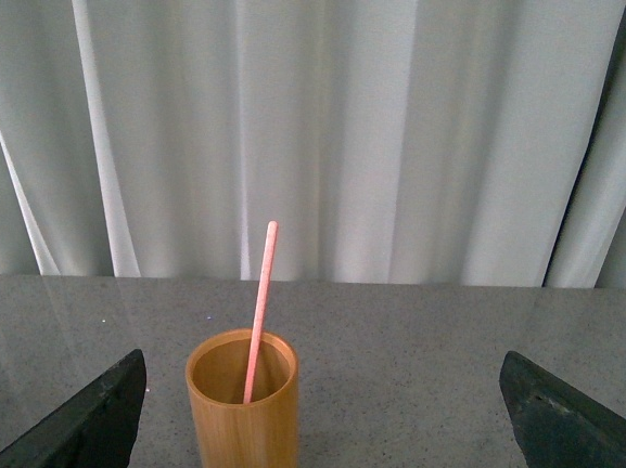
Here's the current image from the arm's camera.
In the wrist view, how should the gripper be shifted to sit in line with the wooden holder at (248, 441), in centimeters?
=> To face the wooden holder at (248, 441) head-on, the hand should translate 2.9 cm left and 18.6 cm down.
If we only count the gripper's forward direction, how far is the wooden holder at (248, 441) from the fingertips, in centimeters?
=> The along-axis distance from the fingertips to the wooden holder at (248, 441) works out to 12.2 cm.
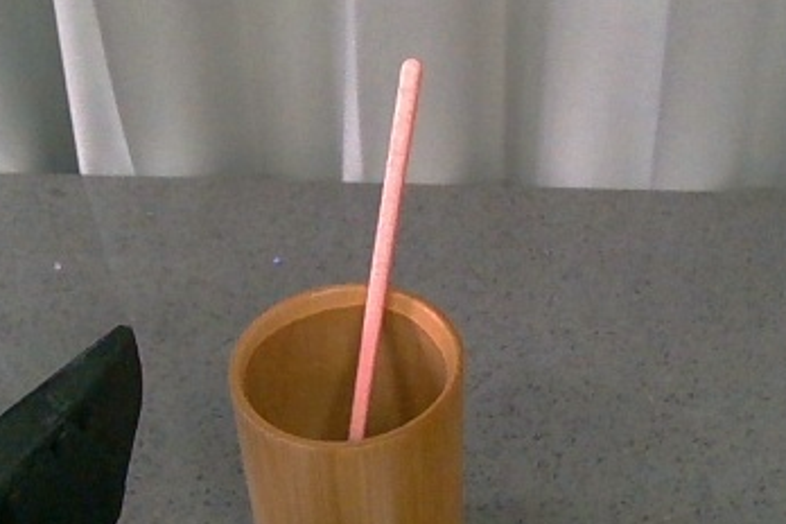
In the wrist view, how should the gripper be shifted to sit in line with the wooden holder at (360, 518), in centimeters?
=> To face the wooden holder at (360, 518) head-on, the hand should translate 2.8 cm left and 18.4 cm down.
If we only count the gripper's forward direction, how far is the wooden holder at (360, 518) from the fingertips, in centimeters?
=> The along-axis distance from the fingertips to the wooden holder at (360, 518) works out to 12.0 cm.
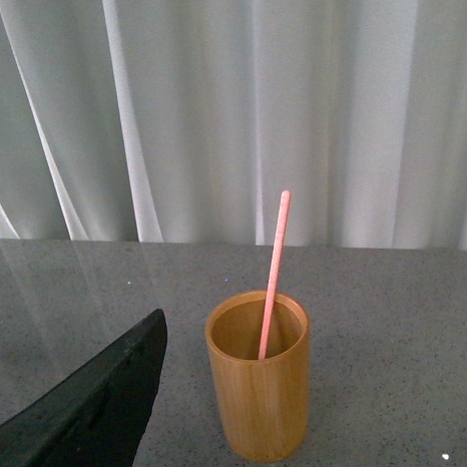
In the wrist view, how should the gripper be shifted to sit in line with the wooden holder at (262, 394), in centimeters?
=> To face the wooden holder at (262, 394) head-on, the hand should translate 2.9 cm left and 18.5 cm down.
If we only count the gripper's forward direction, how far is the wooden holder at (262, 394) from the fingertips, in centimeters?
=> The along-axis distance from the fingertips to the wooden holder at (262, 394) works out to 12.1 cm.
